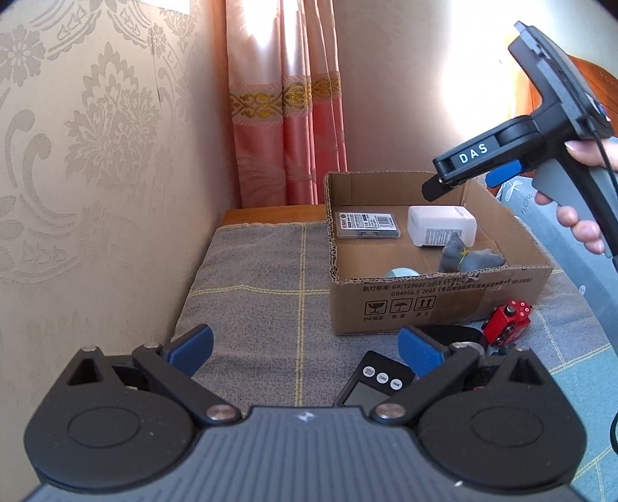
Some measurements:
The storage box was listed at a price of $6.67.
<question>What margin of depth does the white plastic jar at (442,225) have over pixel (164,373)?</question>
<answer>about 10.1 inches</answer>
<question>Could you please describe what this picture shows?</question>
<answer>A black gripper faces a cloth-covered surface holding an open cardboard box with a few items in it and other small objects nearby, while a hand at the right holds another gripper-like device.</answer>
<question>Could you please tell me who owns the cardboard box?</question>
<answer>I'm sorry, but the photo can't tell me who owns it.</answer>
<question>I need to know: is the open cardboard box at (437,301) over 17 inches from the camera? Return a boolean.</question>
<answer>false</answer>
<question>From where this photo was taken, how far away is the red toy at (506,323)?</question>
<answer>about 8.7 inches</answer>
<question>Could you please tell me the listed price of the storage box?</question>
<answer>It was $6.67.</answer>
<question>distance from camera to the point at (377,382)?</question>
<answer>about 9.1 inches</answer>
